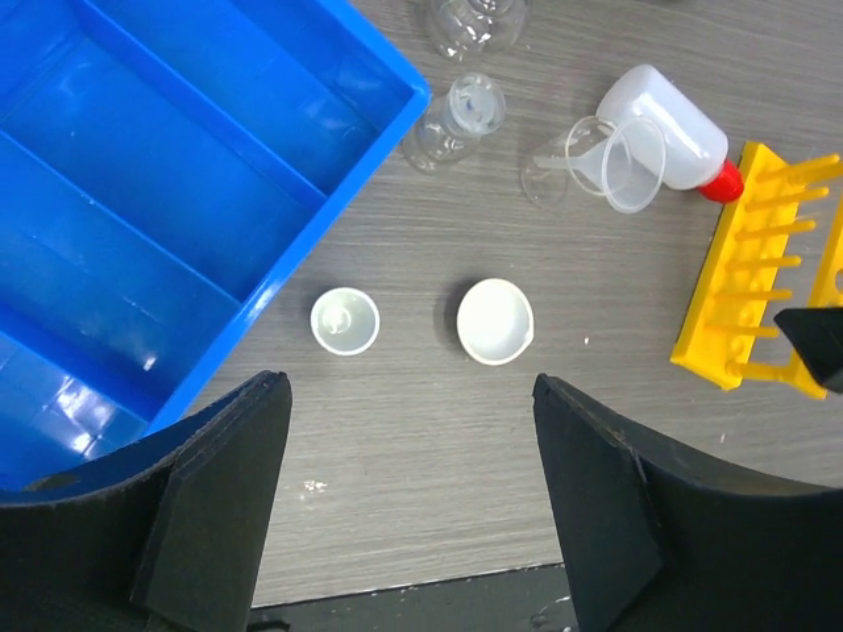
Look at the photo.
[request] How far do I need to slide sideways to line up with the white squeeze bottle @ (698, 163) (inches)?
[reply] 9.3 to the right
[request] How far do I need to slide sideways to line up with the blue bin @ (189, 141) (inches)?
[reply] 5.9 to the left
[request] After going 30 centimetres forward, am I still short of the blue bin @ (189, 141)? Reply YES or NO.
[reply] NO.
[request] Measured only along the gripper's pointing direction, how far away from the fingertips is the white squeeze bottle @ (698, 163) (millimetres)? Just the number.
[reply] 290
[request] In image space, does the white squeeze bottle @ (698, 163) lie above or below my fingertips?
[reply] Above.
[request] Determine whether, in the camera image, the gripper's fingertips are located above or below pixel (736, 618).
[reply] Above.
